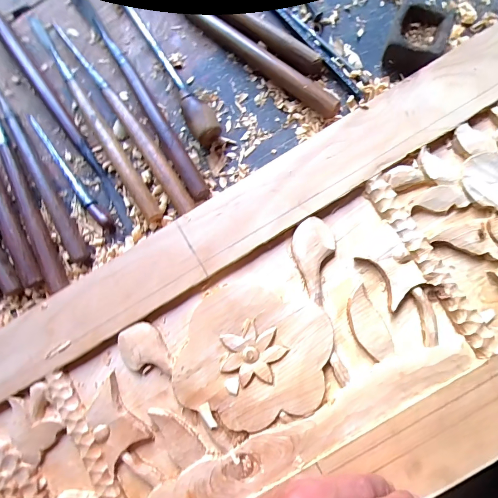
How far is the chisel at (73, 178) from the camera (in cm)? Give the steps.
Edges: (27, 118), (114, 232)
Real span: about 13.9 cm
Span in pixels = sqrt((114 - 27)^2 + (232 - 118)^2) = 143 px
Focal length: about 340 px
Depth = focal length * real span / span in pixels = 340 * 13.9 / 143 = 33.0 cm
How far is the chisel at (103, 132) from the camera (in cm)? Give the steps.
Edges: (30, 17), (157, 222)
Real span: about 23.3 cm
Span in pixels = sqrt((157 - 30)^2 + (222 - 17)^2) = 241 px
Depth = focal length * real span / span in pixels = 340 * 23.3 / 241 = 32.9 cm
